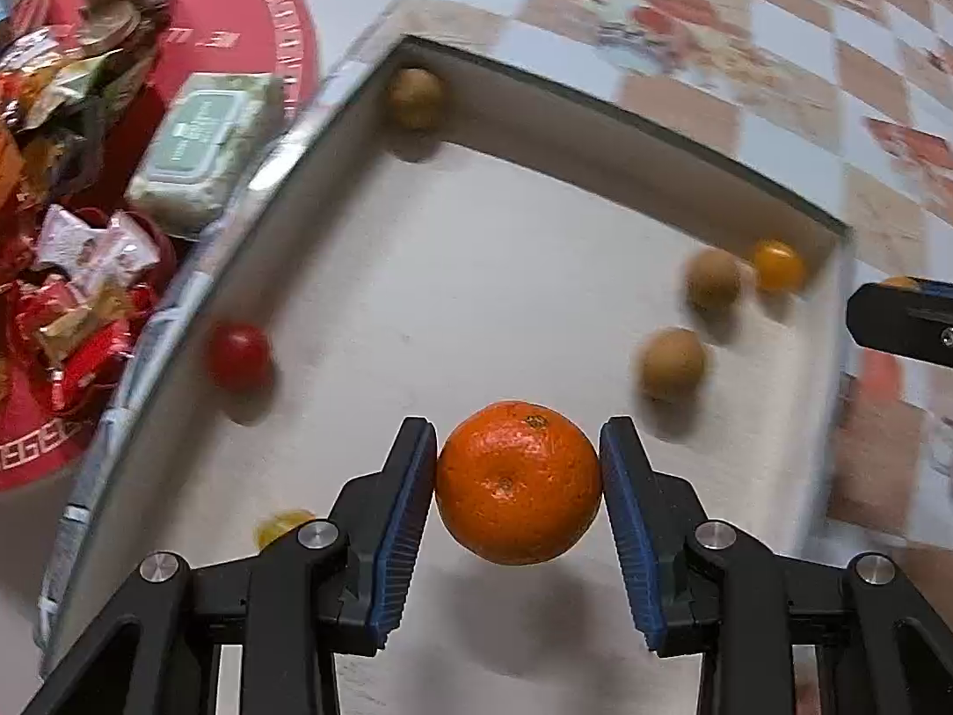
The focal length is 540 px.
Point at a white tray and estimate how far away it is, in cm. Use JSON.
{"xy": [514, 257], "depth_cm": 20.6}
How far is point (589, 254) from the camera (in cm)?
21.1
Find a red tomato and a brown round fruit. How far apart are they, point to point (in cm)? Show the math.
Red tomato: pixel (236, 352), depth ≈ 16.0 cm
Brown round fruit: pixel (671, 360), depth ≈ 17.2 cm
Gap in the image plane ≈ 14.2 cm
Depth gap = 17.2 - 16.0 = 1.2 cm
Distance = sqrt(gap in the image plane^2 + depth gap^2) = sqrt(14.2^2 + 1.2^2) = 14.3 cm
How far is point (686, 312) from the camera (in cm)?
20.6
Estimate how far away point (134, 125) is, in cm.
38.1
